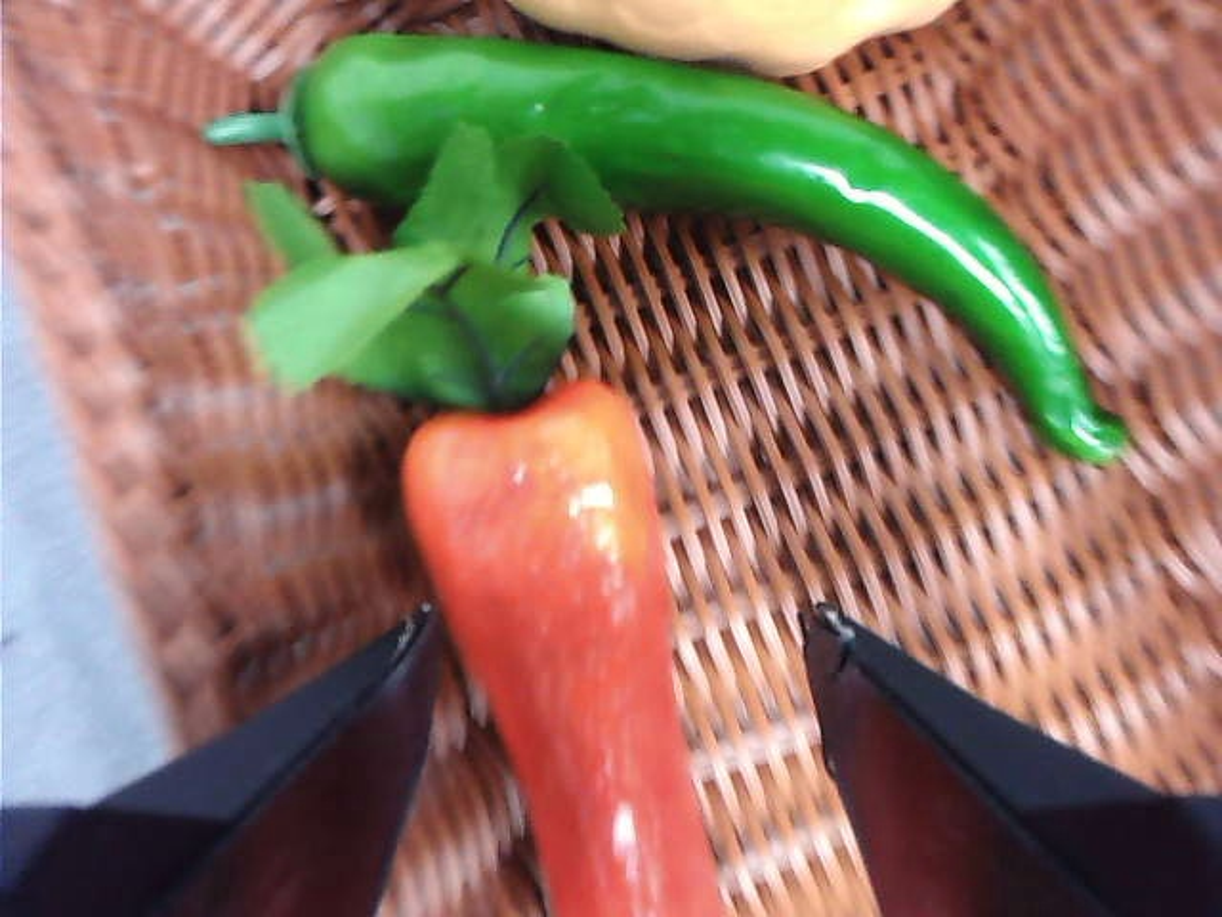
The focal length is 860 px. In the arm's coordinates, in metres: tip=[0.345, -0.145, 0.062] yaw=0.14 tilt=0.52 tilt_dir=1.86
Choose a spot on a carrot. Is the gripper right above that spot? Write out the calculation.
Carrot: at (556, 633)
Where the gripper would land: (645, 624)
Error right in the image ≈ -0.012 m
Error up in the image ≈ 0.000 m
Image right, in the arm's axes = (cos(yaw), sin(yaw)) = (cos(0.14), sin(0.14)) = (0.990, 0.140)
Image up, in the arm's axes = (-sin(yaw), cos(yaw)) = (-0.140, 0.990)
Move = error right × image right + error up × image up = -0.012 × (0.990, 0.140) + 0.000 × (-0.140, 0.990) = (-0.012, -0.002) m
Goal = tip + move = (0.345, -0.145) + (-0.012, -0.002) = (0.333, -0.147) m
Distance to move = √((-0.012)² + (-0.002)²) = 0.012 m
Lined up (within 0.02 m)? 0.012 < 0.02, so yes
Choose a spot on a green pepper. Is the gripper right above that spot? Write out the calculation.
Green pepper: at (726, 151)
Where the gripper would land: (645, 624)
Error right in the image ≈ 0.017 m
Error up in the image ≈ 0.086 m
Image right, in the arm's axes = (cos(yaw), sin(yaw)) = (cos(0.14), sin(0.14)) = (0.990, 0.140)
Image up, in the arm's axes = (-sin(yaw), cos(yaw)) = (-0.140, 0.990)
Move = error right × image right + error up × image up = 0.017 × (0.990, 0.140) + 0.086 × (-0.140, 0.990) = (0.005, 0.088) m
Goal = tip + move = (0.345, -0.145) + (0.005, 0.088) = (0.350, -0.057) m
Distance to move = √(0.005² + 0.088²) = 0.088 m
Lined up (within 0.02 m)? 0.088 ≥ 0.02, so no
